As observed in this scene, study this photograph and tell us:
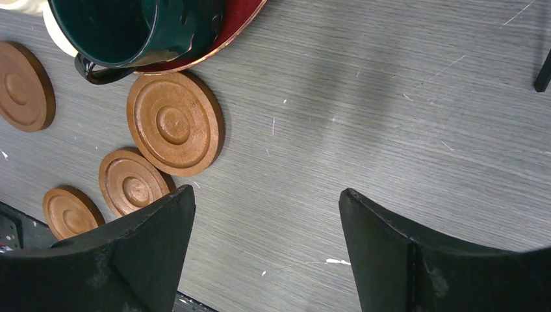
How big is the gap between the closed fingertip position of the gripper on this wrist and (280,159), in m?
0.113

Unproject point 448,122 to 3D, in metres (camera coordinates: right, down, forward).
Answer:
(0.129, -0.027, 0.204)

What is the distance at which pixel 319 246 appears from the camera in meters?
0.279

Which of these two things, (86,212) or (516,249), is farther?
(86,212)

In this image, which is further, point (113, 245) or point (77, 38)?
point (77, 38)

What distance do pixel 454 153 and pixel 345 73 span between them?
0.102m

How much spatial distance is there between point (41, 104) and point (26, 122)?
0.051m

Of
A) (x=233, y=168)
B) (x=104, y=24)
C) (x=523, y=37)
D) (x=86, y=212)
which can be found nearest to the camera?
(x=523, y=37)

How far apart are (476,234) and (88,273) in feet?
0.867

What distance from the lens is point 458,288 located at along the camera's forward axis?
0.186 feet

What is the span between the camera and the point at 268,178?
0.272 meters

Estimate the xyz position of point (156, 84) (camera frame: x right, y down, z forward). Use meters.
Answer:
(-0.110, -0.072, 0.266)

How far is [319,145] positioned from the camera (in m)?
0.244

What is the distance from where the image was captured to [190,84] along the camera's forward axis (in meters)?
0.255

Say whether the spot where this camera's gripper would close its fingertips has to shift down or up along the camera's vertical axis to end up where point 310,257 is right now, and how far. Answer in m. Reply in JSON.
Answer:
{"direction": "down", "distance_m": 0.082}

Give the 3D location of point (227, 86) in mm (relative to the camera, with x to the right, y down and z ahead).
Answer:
(-41, -67, 254)

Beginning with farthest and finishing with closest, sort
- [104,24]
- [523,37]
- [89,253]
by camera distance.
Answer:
[104,24] > [523,37] > [89,253]

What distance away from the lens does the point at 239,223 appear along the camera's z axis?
0.997 ft

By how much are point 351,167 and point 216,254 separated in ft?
0.640

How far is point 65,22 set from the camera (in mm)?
185

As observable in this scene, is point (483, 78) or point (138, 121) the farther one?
point (138, 121)

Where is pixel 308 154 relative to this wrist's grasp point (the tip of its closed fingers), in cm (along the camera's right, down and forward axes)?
(3.6, -2.3, 10.0)

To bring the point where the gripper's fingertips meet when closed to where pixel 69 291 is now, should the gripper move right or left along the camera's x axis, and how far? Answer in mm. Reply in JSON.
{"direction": "left", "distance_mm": 39}

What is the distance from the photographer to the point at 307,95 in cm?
23.3

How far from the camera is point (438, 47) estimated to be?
0.191 meters

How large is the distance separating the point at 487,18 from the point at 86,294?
0.802 ft

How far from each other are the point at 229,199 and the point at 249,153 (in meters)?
0.061
